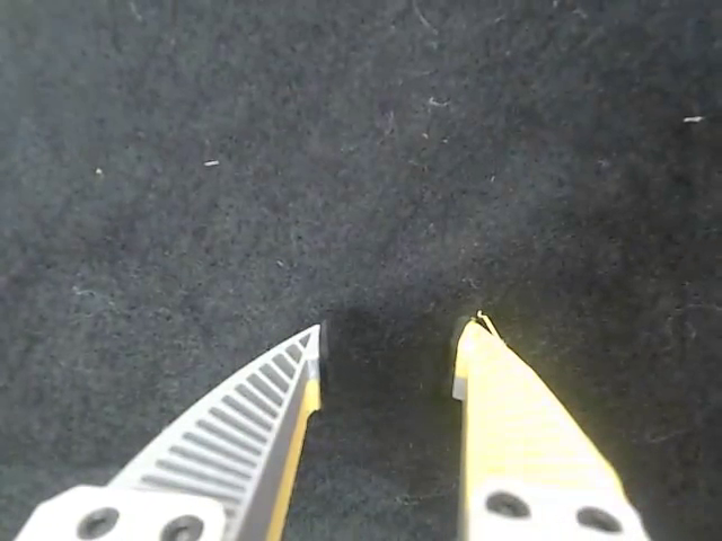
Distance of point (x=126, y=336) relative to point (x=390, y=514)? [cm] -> 8.4cm
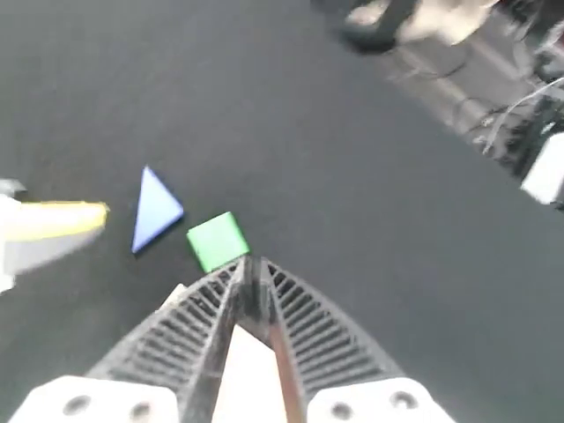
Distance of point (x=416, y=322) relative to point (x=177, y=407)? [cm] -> 29.4cm
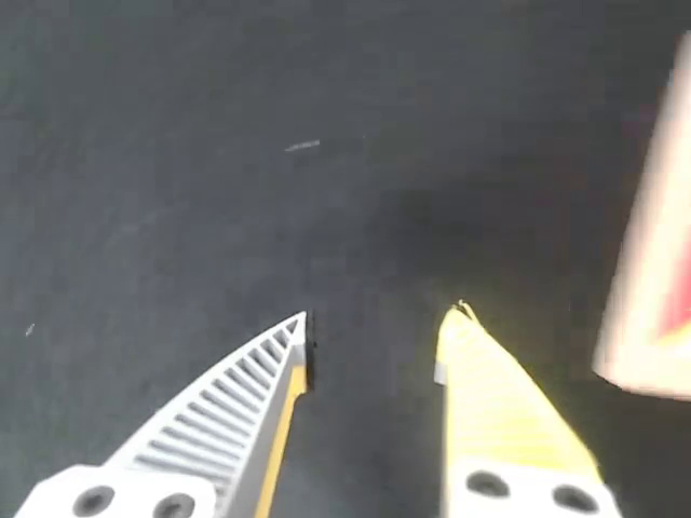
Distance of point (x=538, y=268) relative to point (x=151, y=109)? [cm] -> 13.9cm
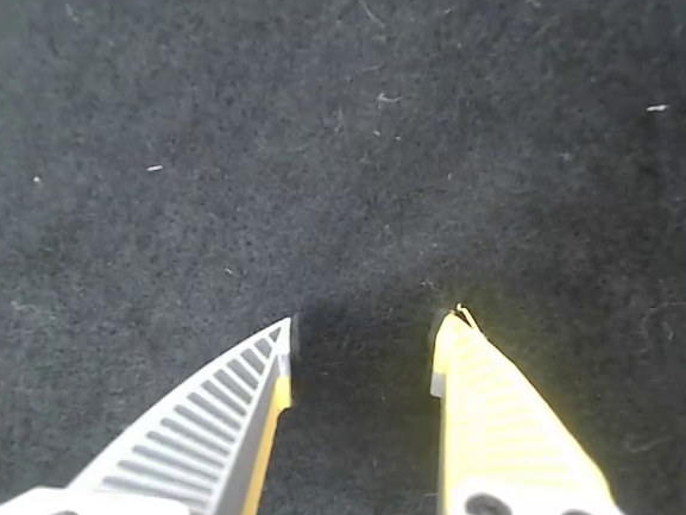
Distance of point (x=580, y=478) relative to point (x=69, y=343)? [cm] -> 10.9cm
